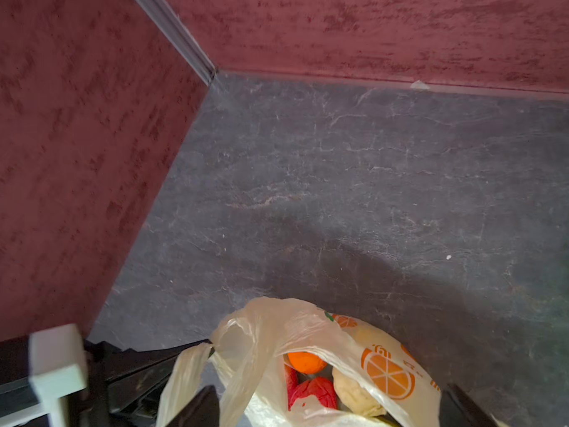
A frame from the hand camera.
With the fruit located at [353, 394] and the orange located at [306, 368] compared, the object at the greater distance from the fingertips is the orange.
As viewed by the camera, the orange-slice drawing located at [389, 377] sits, relative to the gripper fingers, on the right.
